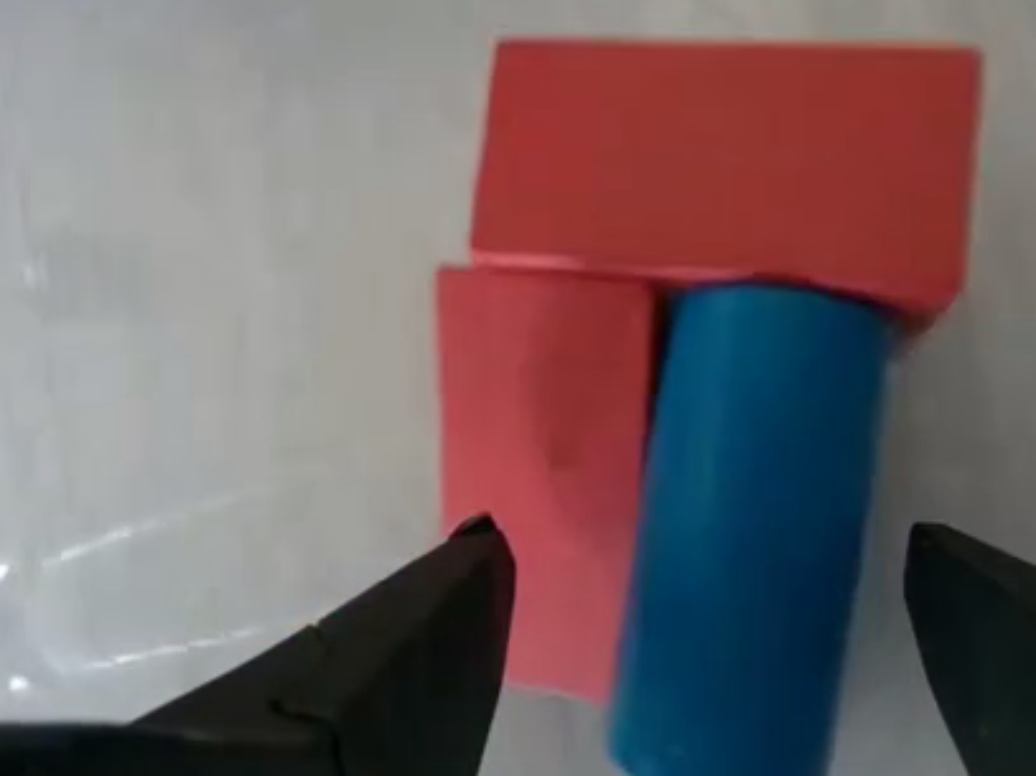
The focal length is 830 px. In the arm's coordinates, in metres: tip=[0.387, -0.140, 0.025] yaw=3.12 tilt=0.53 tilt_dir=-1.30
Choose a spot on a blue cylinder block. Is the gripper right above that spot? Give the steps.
Blue cylinder block: at (747, 558)
Going straight down, the gripper lands at: (714, 555)
Offset right in the picture: about 0.004 m
Offset up in the picture: about 0.000 m
Picture right, in the arm's axes = (cos(yaw), sin(yaw)) = (cos(3.12), sin(3.12)) = (-1.000, 0.022)
Picture up, in the arm's axes = (-sin(yaw), cos(yaw)) = (-0.022, -1.000)
Move = offset right * picture right + offset up * picture up = 0.004 * (-1.000, 0.022) + 0.000 * (-0.022, -1.000) = (-0.004, 0.000) m
Goal = tip + move = (0.387, -0.140) + (-0.004, 0.000) = (0.383, -0.140) m
Distance to move = sqrt((-0.004)^2 + 0.000^2) = 0.004 m
Lined up (within 0.02 m)? 0.004 < 0.02, so yes
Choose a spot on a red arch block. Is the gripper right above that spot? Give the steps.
Red arch block: at (721, 161)
Going straight down, the gripper lands at: (714, 555)
Offset right in the picture: about 0.003 m
Offset up in the picture: about 0.049 m
Picture right, in the arm's axes = (cos(yaw), sin(yaw)) = (cos(3.12), sin(3.12)) = (-1.000, 0.022)
Picture up, in the arm's axes = (-sin(yaw), cos(yaw)) = (-0.022, -1.000)
Move = offset right * picture right + offset up * picture up = 0.003 * (-1.000, 0.022) + 0.049 * (-0.022, -1.000) = (-0.004, -0.049) m
Goal = tip + move = (0.387, -0.140) + (-0.004, -0.049) = (0.383, -0.189) m
Distance to move = sqrt((-0.004)^2 + (-0.049)^2) = 0.049 m
Lined up (within 0.02 m)? 0.049 >= 0.02, so no
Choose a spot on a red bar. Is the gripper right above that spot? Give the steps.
Red bar: at (543, 459)
Going straight down, the gripper lands at: (714, 555)
Offset right in the picture: about -0.025 m
Offset up in the picture: about 0.014 m
Picture right, in the arm's axes = (cos(yaw), sin(yaw)) = (cos(3.12), sin(3.12)) = (-1.000, 0.022)
Picture up, in the arm's axes = (-sin(yaw), cos(yaw)) = (-0.022, -1.000)
Move = offset right * picture right + offset up * picture up = -0.025 * (-1.000, 0.022) + 0.014 * (-0.022, -1.000) = (0.025, -0.015) m
Goal = tip + move = (0.387, -0.140) + (0.025, -0.015) = (0.412, -0.155) m
Distance to move = sqrt(0.025^2 + (-0.015)^2) = 0.029 m
Lined up (within 0.02 m)? 0.029 >= 0.02, so no
